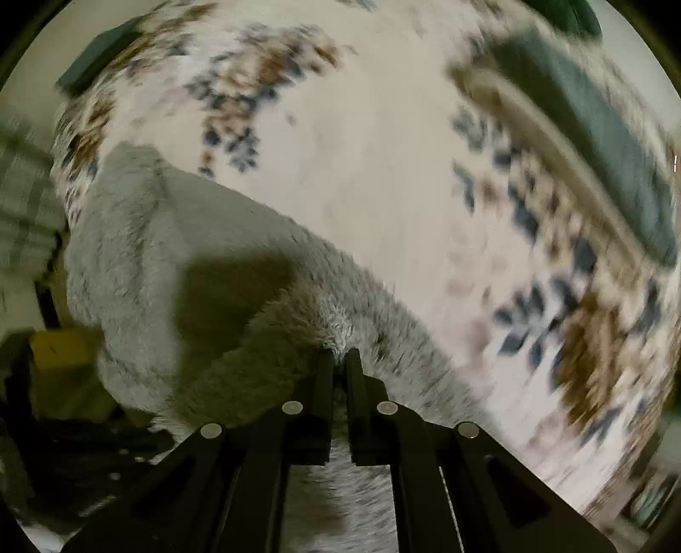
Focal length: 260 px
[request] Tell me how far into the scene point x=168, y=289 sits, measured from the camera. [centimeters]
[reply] 15.8
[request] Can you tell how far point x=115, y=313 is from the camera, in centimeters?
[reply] 15.3
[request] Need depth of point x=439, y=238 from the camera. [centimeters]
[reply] 15.1
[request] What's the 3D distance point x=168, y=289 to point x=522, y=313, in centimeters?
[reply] 24.4
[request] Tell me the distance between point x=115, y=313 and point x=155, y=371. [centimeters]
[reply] 5.8
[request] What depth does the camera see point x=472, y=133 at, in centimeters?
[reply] 15.4
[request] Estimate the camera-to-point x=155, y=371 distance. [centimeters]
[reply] 15.6
